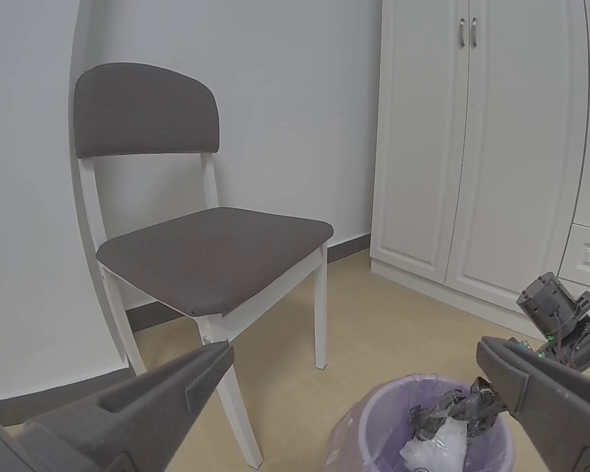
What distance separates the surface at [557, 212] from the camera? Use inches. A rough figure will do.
About 22 in from the camera.
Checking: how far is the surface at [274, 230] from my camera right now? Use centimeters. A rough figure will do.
Roughly 56 cm.
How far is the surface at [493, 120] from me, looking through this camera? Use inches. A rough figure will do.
Looks like 26 in.
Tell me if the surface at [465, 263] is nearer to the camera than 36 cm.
no
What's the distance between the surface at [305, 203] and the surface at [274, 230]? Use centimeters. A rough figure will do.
About 66 cm.
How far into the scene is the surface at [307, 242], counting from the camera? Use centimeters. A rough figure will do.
50 cm or so.
